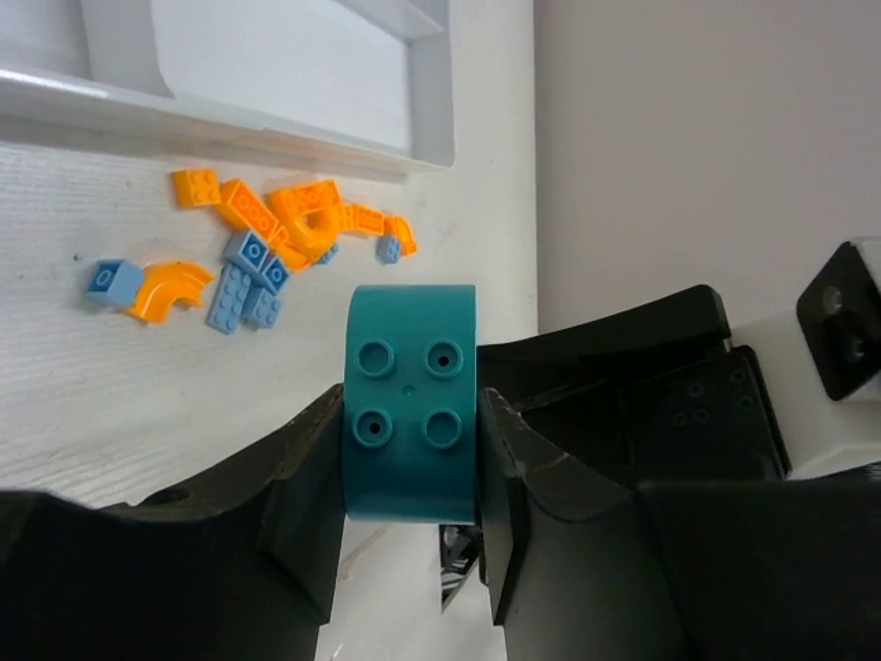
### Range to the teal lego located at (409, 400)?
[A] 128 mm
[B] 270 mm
A

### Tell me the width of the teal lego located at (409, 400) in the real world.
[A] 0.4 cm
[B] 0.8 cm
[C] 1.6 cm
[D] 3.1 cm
D

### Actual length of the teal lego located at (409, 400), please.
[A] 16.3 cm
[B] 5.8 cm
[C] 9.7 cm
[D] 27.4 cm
B

